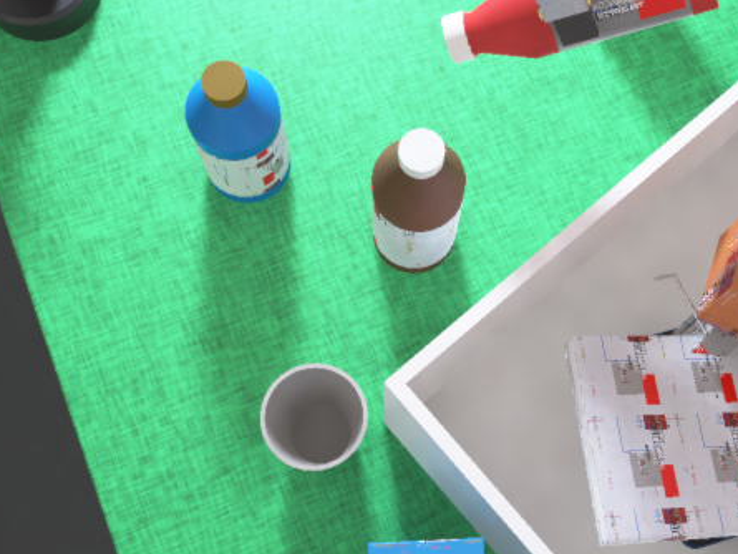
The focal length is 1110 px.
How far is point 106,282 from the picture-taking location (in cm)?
87.9

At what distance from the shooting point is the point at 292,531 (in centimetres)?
82.7

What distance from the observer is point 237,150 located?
0.791 m

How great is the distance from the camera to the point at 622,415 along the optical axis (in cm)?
70.3

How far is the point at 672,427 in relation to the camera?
2.328 ft

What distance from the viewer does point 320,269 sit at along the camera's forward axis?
2.889ft

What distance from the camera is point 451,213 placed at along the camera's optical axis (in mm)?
765

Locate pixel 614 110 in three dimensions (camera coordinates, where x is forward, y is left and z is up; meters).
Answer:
(0.915, -0.205, 0.139)

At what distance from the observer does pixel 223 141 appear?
787mm

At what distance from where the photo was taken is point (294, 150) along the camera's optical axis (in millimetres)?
908
